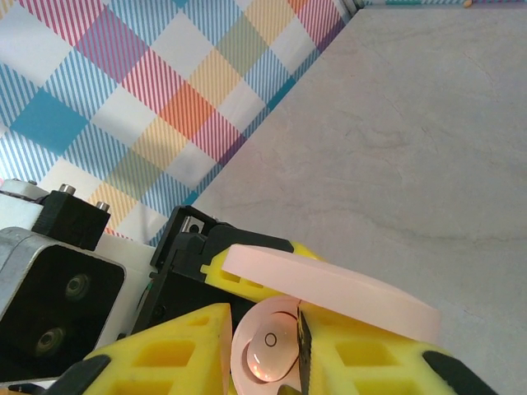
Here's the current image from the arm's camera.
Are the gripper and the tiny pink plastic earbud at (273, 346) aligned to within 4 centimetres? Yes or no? Yes
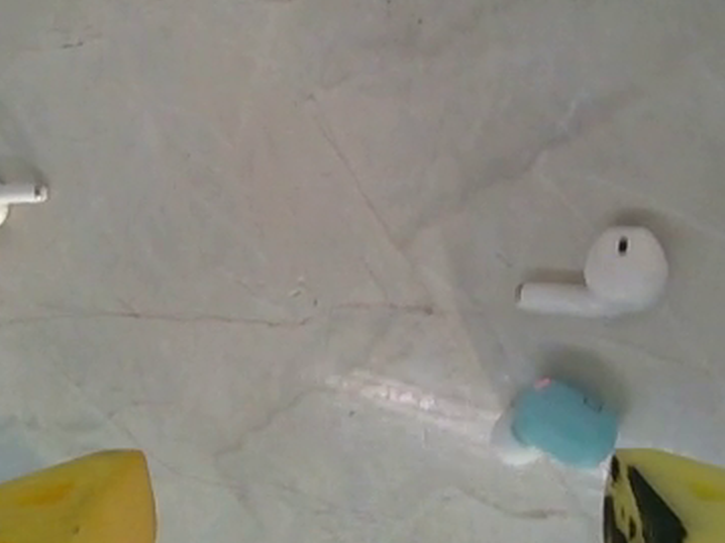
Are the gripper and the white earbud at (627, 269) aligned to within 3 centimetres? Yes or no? No
